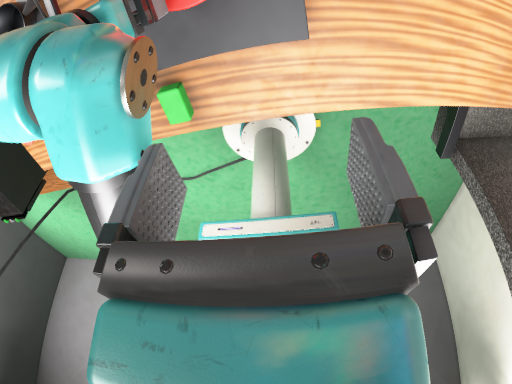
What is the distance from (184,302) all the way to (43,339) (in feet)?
15.281

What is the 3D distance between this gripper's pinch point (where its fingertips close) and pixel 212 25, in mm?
297

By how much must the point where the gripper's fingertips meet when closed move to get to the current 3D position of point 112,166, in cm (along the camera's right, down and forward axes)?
(-8.7, 0.3, 0.3)

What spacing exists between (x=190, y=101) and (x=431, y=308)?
2.861 meters

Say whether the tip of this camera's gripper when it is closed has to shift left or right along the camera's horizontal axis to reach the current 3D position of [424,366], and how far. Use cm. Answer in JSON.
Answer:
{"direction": "right", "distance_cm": 3.7}

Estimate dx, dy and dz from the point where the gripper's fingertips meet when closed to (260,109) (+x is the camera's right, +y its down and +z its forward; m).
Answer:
(0.008, -0.154, 0.375)

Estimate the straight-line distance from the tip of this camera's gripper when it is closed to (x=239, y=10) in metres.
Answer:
0.291

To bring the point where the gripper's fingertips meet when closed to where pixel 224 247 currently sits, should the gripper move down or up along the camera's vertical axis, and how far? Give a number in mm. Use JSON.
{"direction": "down", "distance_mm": 34}

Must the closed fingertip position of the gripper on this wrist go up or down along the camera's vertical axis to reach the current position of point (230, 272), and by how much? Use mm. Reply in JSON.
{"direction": "down", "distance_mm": 40}

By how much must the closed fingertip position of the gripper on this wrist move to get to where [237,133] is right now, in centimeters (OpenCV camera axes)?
(-11.0, -32.3, 130.7)

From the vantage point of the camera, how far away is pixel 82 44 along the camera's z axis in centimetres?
8.9

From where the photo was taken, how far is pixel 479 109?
2.065ft

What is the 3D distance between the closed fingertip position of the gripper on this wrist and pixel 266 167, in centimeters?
97.2

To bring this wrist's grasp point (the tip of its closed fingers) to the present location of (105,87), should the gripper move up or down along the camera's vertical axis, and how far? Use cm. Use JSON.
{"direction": "up", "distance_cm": 3.4}

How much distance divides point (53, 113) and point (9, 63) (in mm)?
47

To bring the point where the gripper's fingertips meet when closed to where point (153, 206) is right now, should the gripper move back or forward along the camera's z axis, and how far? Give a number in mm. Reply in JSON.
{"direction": "back", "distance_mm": 20}

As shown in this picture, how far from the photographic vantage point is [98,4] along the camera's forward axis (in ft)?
0.476

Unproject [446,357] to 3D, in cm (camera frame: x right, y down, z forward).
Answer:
(191.2, 166.1, 160.6)

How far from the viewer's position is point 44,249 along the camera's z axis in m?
2.943

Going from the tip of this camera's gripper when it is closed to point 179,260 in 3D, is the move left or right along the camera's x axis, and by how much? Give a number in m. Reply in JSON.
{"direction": "left", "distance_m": 0.024}
